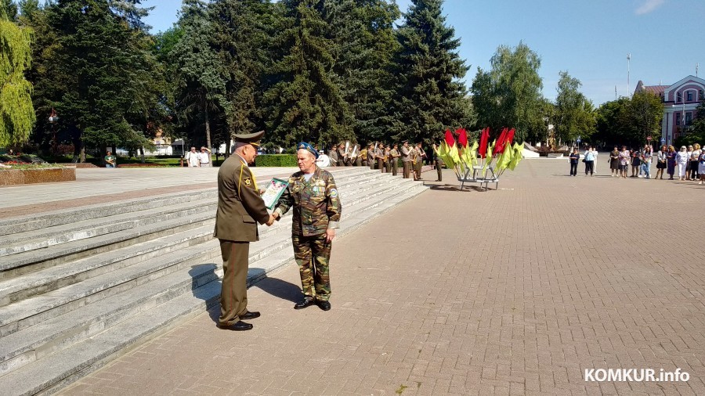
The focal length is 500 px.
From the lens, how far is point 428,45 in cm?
3909

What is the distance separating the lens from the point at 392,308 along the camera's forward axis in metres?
5.76

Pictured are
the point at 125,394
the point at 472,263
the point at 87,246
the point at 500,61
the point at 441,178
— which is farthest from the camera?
the point at 500,61

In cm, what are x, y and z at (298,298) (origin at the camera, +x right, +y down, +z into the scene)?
(-68, 126, 625)

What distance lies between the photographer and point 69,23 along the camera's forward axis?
33750mm

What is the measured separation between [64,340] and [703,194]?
826 inches

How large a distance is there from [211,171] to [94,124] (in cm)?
1723

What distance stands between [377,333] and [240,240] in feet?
5.49

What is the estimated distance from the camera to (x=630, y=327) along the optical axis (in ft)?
16.7

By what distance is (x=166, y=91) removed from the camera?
44.4 metres

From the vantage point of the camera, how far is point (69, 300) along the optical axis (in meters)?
4.84

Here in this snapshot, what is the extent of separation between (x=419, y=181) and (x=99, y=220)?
18.4 meters

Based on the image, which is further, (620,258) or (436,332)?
(620,258)

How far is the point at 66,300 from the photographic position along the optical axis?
15.8ft

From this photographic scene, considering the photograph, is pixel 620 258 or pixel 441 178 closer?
pixel 620 258

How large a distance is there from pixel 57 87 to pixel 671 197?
1471 inches

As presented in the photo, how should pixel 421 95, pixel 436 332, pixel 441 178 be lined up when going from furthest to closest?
pixel 421 95 > pixel 441 178 > pixel 436 332

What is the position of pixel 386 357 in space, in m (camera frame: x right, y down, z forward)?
(0.30, 1.42, 4.42)

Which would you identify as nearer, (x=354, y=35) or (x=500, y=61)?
(x=354, y=35)

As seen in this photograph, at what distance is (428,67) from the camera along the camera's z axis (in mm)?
38906

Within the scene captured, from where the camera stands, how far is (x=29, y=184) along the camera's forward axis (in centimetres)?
1436

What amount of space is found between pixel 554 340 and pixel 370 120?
125ft

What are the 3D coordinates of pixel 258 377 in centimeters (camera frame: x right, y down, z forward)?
(-77, 146, 404)
